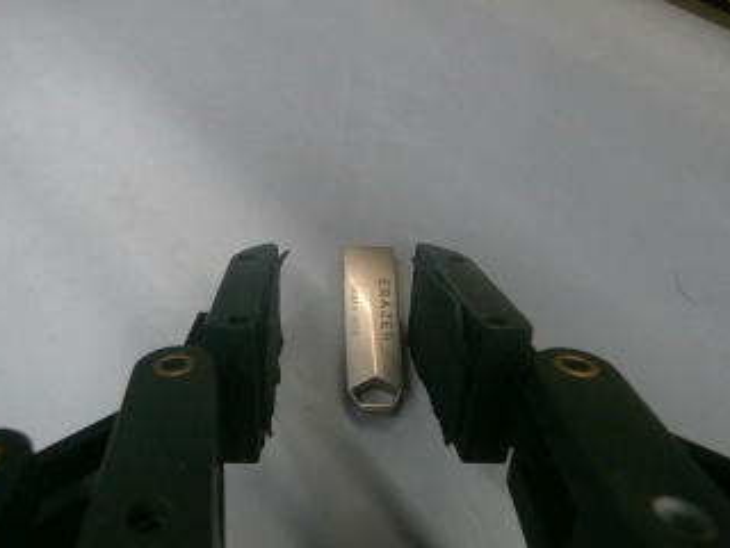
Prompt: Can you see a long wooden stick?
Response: No.

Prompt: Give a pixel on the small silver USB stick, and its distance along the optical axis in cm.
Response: (372, 332), 10 centimetres

